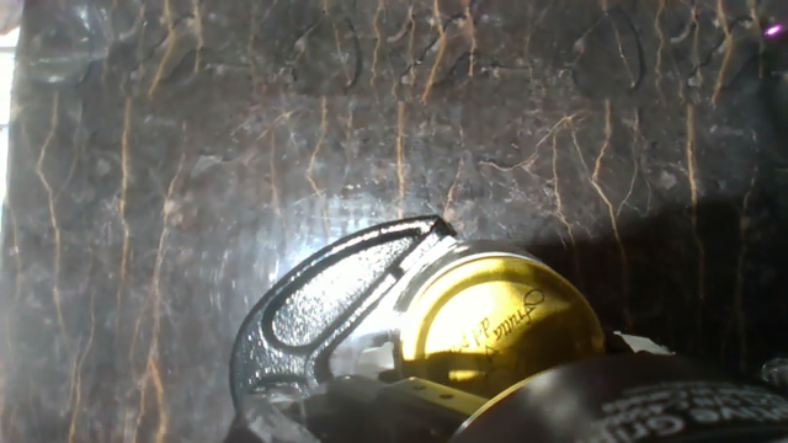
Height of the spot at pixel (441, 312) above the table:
10 cm
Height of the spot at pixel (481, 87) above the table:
0 cm
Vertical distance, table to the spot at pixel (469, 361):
10 cm
